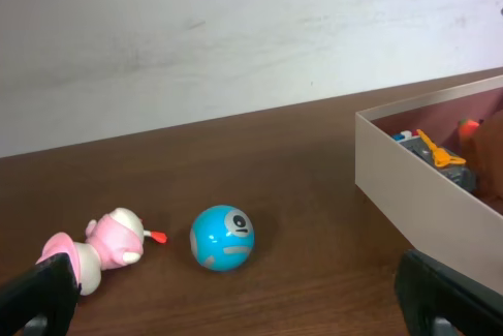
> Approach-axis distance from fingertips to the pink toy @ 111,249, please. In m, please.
0.175 meters
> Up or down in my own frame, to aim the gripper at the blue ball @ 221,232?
down
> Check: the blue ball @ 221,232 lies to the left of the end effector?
yep
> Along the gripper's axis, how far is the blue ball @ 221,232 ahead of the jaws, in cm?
15.7 centimeters
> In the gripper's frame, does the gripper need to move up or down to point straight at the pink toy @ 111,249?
down
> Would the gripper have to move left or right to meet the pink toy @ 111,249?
left
